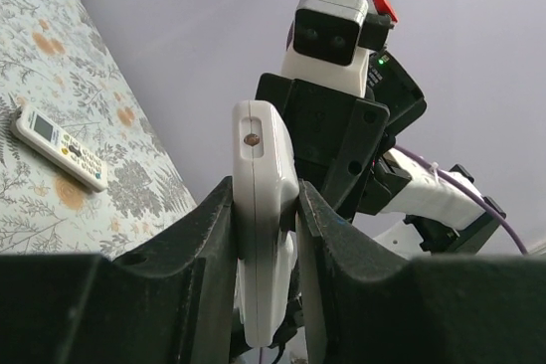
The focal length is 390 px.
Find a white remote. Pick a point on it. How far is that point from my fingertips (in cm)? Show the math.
Where the fingertips would meet: at (268, 187), depth ≈ 14.9 cm
White remote: at (31, 126), depth ≈ 41.1 cm
Ahead = object depth − fingertip depth = 41.1 − 14.9 = 26.2 cm
Right of the fingertips ≈ -25.5 cm
Down from the fingertips ≈ -3.2 cm
Total distance = √(ahead² + right² + down²) = √(26.2² + (-25.5)² + (-3.2)²) = 36.7 cm
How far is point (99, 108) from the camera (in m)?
0.639
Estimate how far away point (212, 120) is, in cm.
86.1
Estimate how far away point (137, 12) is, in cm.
87.2
